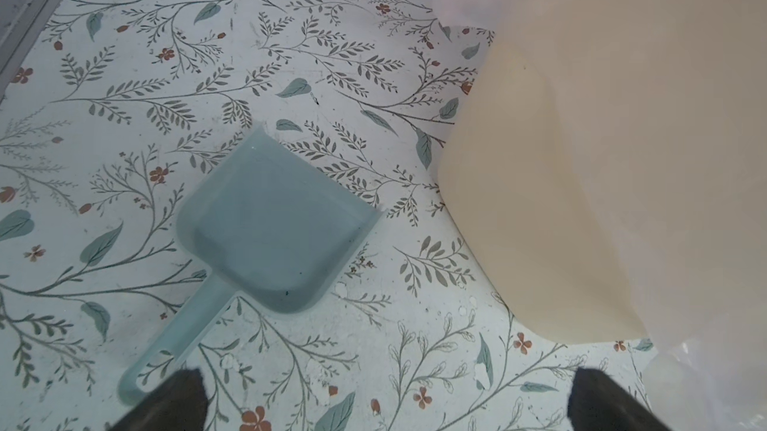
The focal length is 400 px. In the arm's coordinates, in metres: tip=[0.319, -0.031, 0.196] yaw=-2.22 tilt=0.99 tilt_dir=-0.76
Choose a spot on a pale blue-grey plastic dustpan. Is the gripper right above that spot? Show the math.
Pale blue-grey plastic dustpan: at (274, 226)
Going straight down, the gripper lands at: (332, 401)
Offset right in the picture ≈ -0.051 m
Offset up in the picture ≈ 0.110 m
Picture right, in the arm's axes = (cos(yaw), sin(yaw)) = (cos(-2.22), sin(-2.22)) = (-0.605, -0.797)
Picture up, in the arm's axes = (-sin(yaw), cos(yaw)) = (0.797, -0.605)
Move = offset right × picture right + offset up × picture up = -0.051 × (-0.605, -0.797) + 0.110 × (0.797, -0.605) = (0.119, -0.026) m
New position = tip + move = (0.319, -0.031) + (0.119, -0.026) = (0.438, -0.057) m
Distance to move = √(0.119² + (-0.026)²) = 0.122 m
Lined up (within 0.02 m)? 0.122 ≥ 0.02, so no
